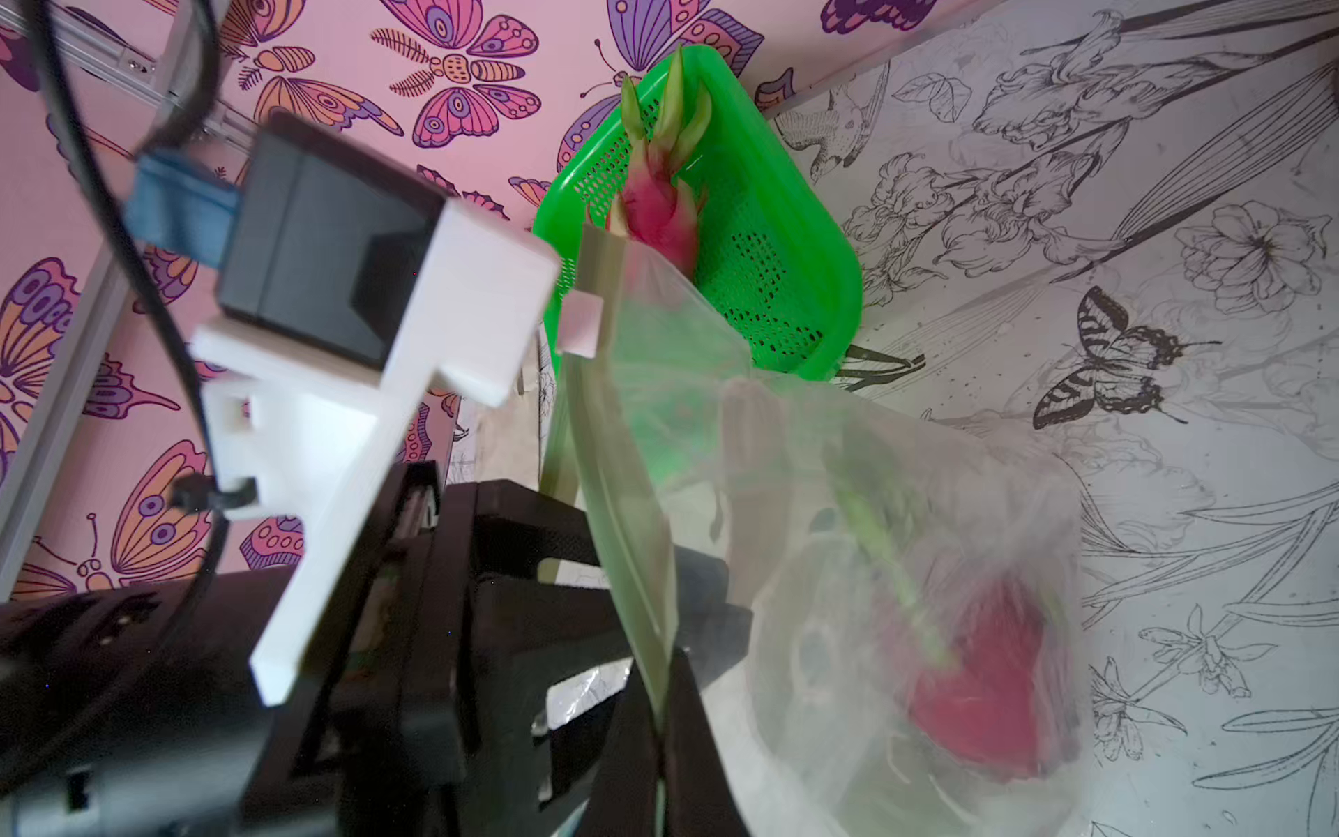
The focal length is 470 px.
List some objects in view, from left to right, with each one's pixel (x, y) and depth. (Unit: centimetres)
- pink dragon fruit: [656, 208]; 43.5 cm
- green plastic basket: [773, 261]; 44.8 cm

